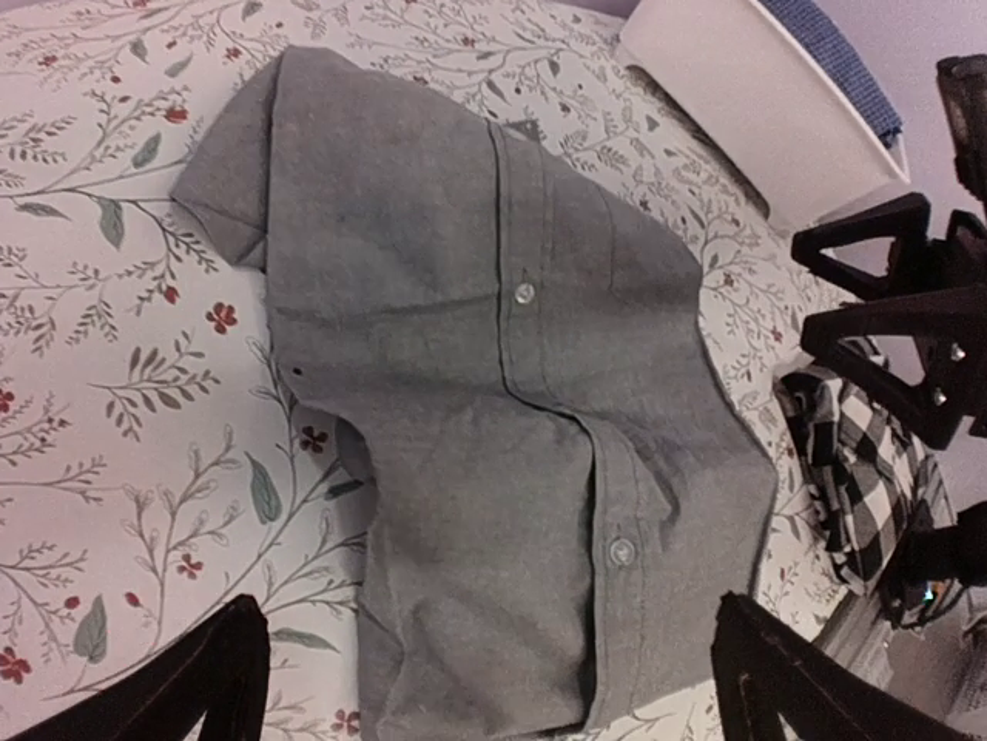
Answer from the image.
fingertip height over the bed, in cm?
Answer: About 15.9 cm
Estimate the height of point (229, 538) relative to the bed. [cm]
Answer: About 0.0 cm
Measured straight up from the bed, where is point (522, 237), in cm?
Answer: About 5.7 cm
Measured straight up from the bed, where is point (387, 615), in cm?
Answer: About 3.3 cm
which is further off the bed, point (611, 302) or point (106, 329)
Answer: Point (611, 302)
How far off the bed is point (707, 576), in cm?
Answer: About 6.2 cm
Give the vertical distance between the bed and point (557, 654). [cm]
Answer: About 5.4 cm
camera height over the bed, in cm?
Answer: About 25.6 cm
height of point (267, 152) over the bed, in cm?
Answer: About 2.9 cm
